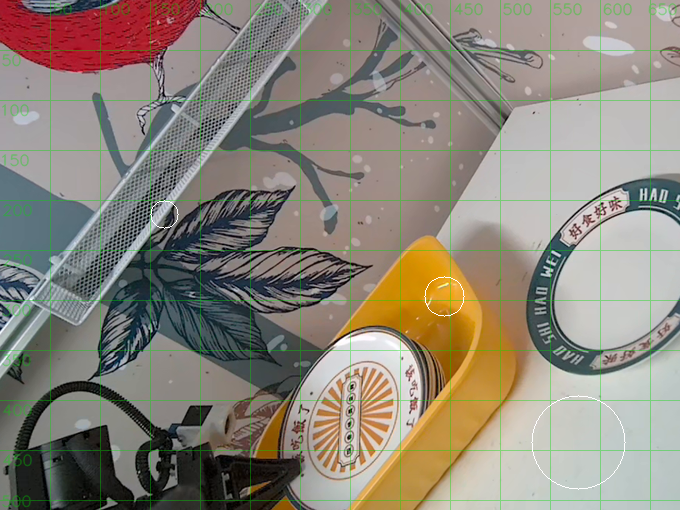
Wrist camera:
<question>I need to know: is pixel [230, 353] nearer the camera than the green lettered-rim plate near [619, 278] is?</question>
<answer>No</answer>
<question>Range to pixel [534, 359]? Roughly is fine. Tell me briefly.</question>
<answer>It's about 438 millimeters away.</answer>
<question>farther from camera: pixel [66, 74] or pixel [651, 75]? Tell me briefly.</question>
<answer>Pixel [66, 74] sits farther back.</answer>
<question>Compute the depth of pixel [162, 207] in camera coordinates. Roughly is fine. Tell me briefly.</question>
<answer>About 649 millimeters.</answer>
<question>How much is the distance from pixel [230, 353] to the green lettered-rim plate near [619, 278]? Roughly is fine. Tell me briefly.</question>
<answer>I'd say 546 millimeters.</answer>
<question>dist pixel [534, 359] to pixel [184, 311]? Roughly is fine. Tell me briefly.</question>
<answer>My estimate is 484 millimeters.</answer>
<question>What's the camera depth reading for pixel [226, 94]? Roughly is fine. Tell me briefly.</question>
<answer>That's 658 millimeters.</answer>
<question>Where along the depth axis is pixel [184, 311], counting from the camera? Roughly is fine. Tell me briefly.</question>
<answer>I'd say 739 millimeters.</answer>
